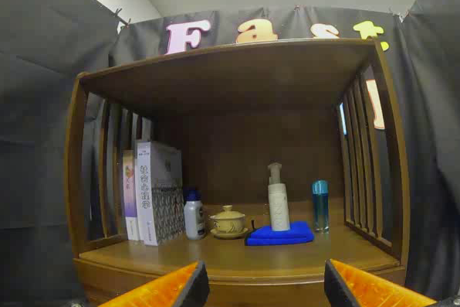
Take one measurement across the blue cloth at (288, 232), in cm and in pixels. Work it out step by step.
Actual size ≈ 13.3 cm
Opposite edges: (248, 237), (311, 230)
Size in pixels = √((311 - 248)² + (237 - 230)²) = 63 px
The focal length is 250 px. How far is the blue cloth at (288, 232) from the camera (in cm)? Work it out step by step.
Depth = focal length · actual size / size in pixels = 250 · 13.3 / 63 = 52.8 cm
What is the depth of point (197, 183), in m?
0.700
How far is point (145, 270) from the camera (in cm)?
32.3
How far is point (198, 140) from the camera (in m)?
0.715
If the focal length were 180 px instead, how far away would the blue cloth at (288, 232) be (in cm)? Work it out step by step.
Depth = focal length · actual size / size in pixels = 180 · 13.3 / 63 = 38.0 cm
